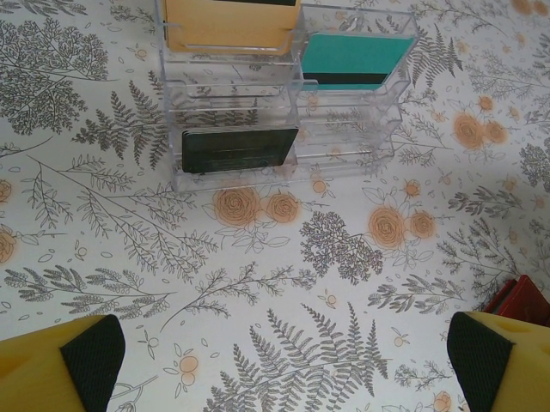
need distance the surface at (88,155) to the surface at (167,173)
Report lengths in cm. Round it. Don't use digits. Six centimetres.
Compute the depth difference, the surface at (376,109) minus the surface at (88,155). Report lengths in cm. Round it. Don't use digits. Ten centimetres.
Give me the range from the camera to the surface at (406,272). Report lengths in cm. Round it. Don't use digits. Thirty-two centimetres.
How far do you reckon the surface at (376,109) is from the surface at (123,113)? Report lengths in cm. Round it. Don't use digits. Twenty-five centimetres.
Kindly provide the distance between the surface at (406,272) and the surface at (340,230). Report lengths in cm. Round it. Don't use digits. Eight centimetres.
